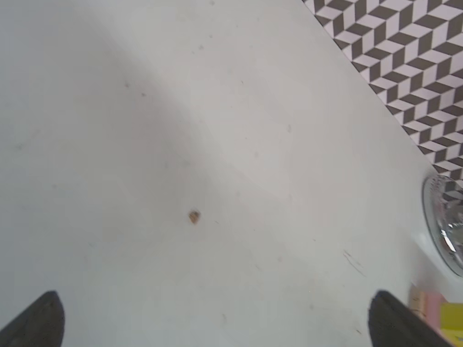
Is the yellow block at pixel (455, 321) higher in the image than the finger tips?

no

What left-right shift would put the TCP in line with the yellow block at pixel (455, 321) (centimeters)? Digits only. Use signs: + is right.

26.8

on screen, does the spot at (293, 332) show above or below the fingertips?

below

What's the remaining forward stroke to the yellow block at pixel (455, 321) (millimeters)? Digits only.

150

